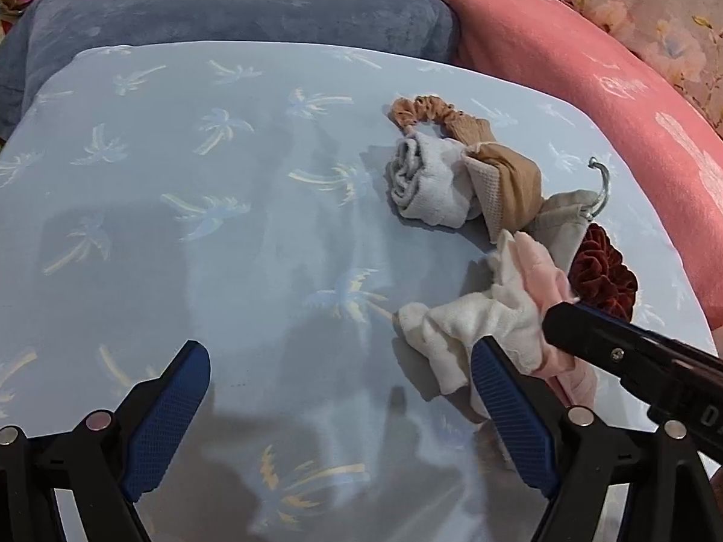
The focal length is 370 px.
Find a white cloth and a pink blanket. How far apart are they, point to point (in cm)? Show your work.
White cloth: at (431, 188), depth ~ 20.6 cm
Pink blanket: at (519, 33), depth ~ 49.2 cm
Gap in the image plane ~ 39.5 cm
Depth gap = 49.2 - 20.6 = 28.6 cm
Straight-line distance = sqrt(gap in the image plane**2 + depth gap**2) = sqrt(39.5**2 + 28.6**2) = 48.8 cm
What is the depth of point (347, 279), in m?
0.197
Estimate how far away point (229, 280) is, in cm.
18.3
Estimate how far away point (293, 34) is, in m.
0.438
